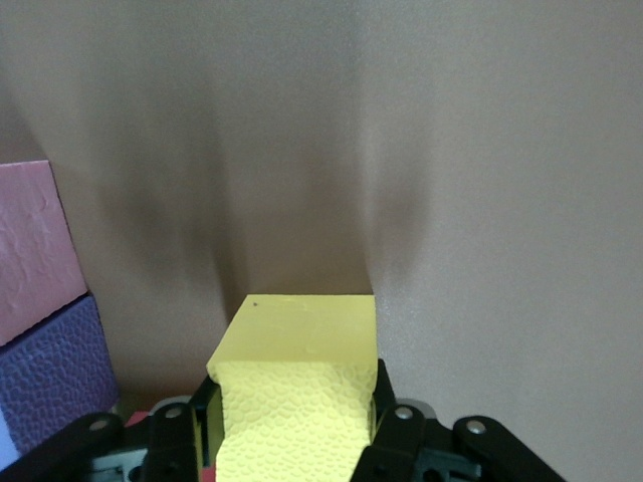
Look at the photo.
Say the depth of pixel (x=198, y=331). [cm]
19 centimeters

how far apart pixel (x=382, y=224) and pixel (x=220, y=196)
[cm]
7 centimeters

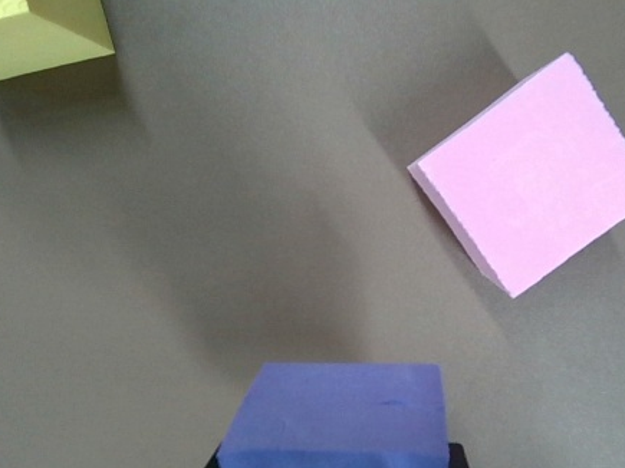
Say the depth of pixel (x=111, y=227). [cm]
27 centimeters

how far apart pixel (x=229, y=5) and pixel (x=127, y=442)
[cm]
21 centimeters

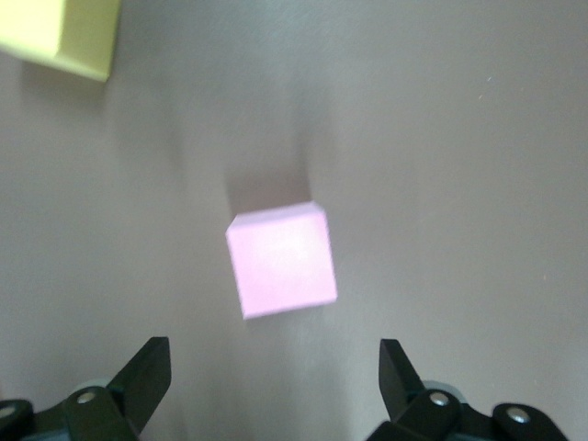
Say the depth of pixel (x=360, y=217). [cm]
29 centimeters

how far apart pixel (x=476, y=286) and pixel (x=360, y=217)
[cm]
12 centimeters

